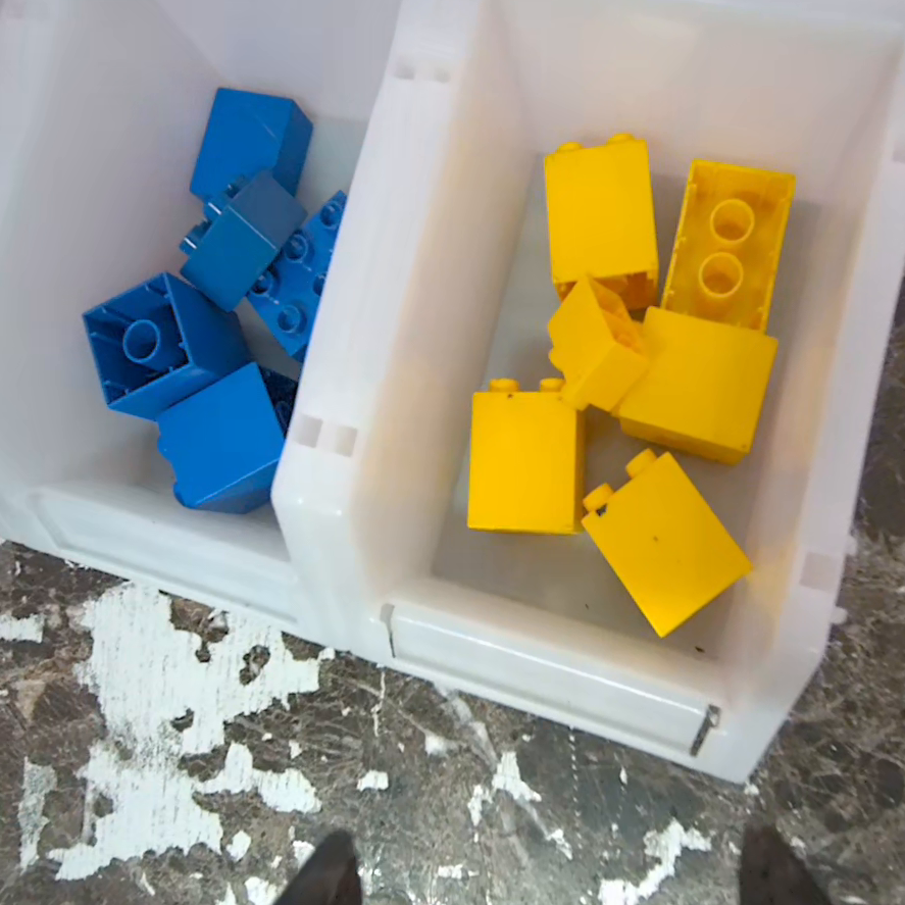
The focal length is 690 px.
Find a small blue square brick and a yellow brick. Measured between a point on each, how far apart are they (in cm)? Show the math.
Small blue square brick: at (166, 342), depth ≈ 21.8 cm
Yellow brick: at (676, 559), depth ≈ 19.3 cm
Difference across the image ≈ 16.8 cm
Depth difference = 21.8 - 19.3 = 2.5 cm
Distance = sqrt(difference across the image^2 + depth difference^2) = sqrt(16.8^2 + 2.5^2) = 17.0 cm
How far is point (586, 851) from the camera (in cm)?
22.2
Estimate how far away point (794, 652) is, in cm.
14.6
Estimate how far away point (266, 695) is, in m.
0.245
